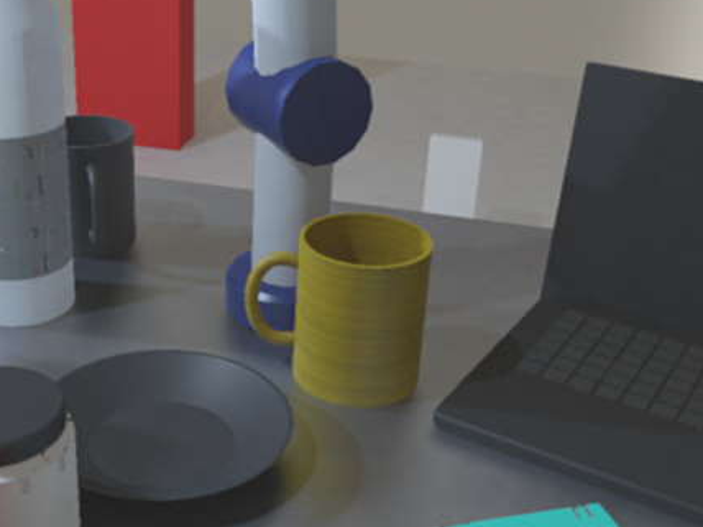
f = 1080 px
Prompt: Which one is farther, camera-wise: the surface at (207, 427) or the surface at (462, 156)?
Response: The surface at (462, 156) lies farther out.

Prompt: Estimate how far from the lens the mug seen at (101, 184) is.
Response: It's 88.7 cm away.

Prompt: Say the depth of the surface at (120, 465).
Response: That's 67.2 cm.

